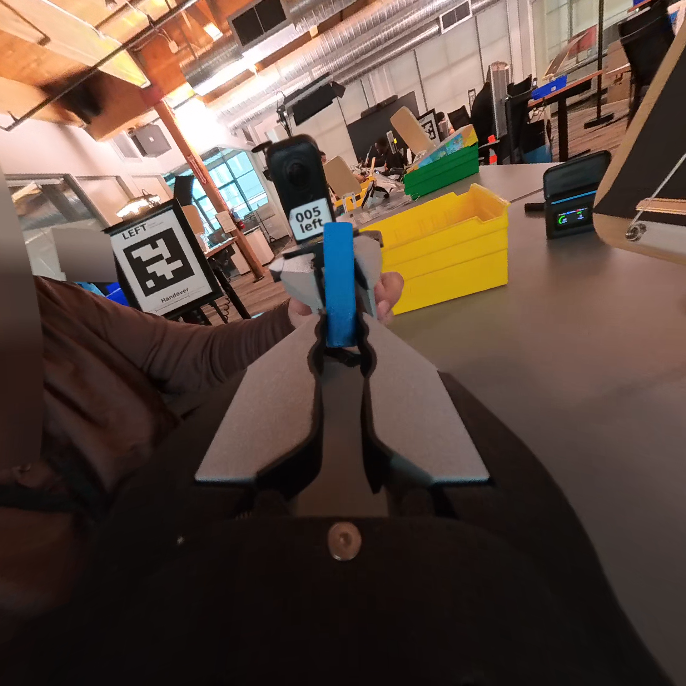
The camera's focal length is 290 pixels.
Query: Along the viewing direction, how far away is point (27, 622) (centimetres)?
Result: 24.8 cm
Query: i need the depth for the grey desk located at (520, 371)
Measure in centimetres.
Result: 25.7 cm
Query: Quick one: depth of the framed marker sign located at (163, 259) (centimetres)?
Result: 81.6 cm
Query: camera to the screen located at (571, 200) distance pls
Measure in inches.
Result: 15.6 in
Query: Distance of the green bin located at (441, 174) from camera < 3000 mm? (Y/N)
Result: Y
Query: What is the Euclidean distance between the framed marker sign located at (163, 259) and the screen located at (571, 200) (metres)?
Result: 0.925 m
